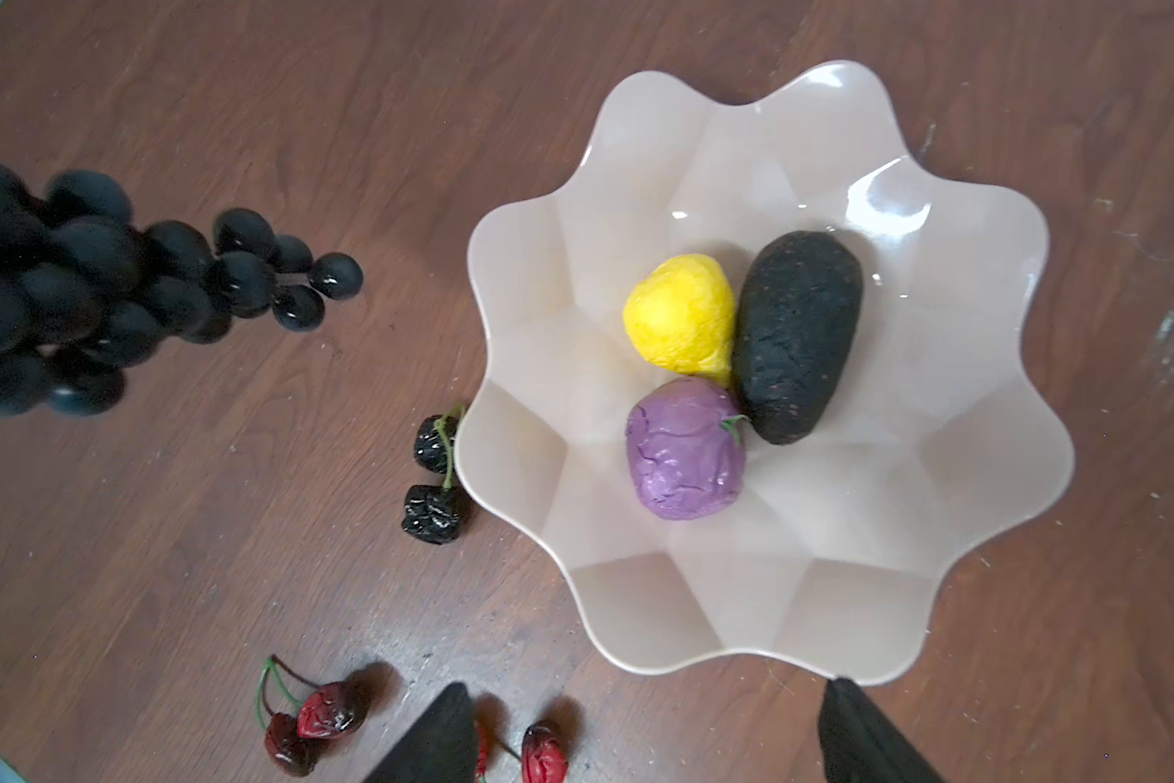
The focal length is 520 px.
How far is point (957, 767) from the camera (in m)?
0.24
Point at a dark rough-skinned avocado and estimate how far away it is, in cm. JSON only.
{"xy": [803, 283], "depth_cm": 21.9}
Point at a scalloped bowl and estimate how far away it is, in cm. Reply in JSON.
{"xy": [803, 578], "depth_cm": 22.7}
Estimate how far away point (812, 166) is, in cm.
25.1
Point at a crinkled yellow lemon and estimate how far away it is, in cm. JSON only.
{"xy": [680, 302], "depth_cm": 23.0}
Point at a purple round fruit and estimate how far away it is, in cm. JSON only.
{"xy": [686, 450], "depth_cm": 21.4}
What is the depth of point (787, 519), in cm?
24.8
